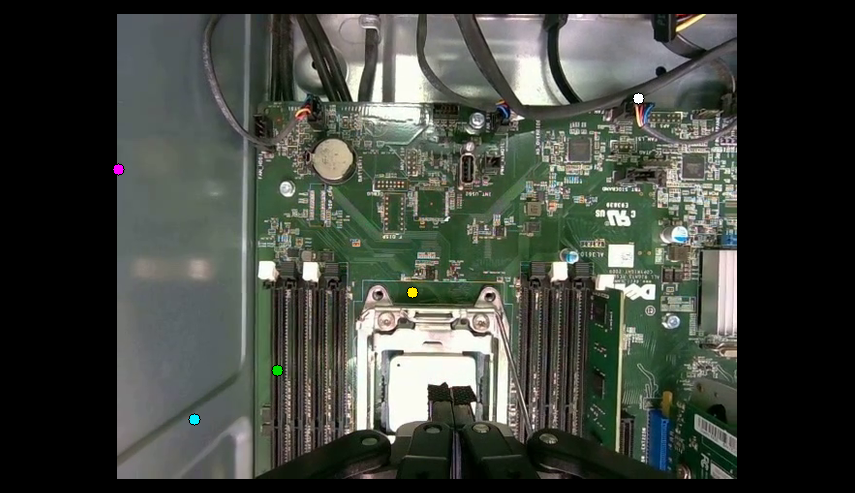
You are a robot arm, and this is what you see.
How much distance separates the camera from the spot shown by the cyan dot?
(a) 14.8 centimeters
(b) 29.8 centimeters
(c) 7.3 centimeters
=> (a) 14.8 centimeters
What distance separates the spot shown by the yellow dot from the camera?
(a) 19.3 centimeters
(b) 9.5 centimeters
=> (a) 19.3 centimeters
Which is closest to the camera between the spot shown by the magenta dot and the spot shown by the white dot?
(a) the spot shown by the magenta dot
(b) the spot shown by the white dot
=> (a) the spot shown by the magenta dot
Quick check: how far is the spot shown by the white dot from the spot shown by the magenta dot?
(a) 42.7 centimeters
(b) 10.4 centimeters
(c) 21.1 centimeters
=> (c) 21.1 centimeters
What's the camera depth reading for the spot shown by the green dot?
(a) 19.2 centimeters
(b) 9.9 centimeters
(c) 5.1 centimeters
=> (a) 19.2 centimeters
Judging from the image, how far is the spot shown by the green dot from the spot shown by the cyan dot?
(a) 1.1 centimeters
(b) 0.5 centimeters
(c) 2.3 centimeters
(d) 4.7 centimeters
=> (d) 4.7 centimeters
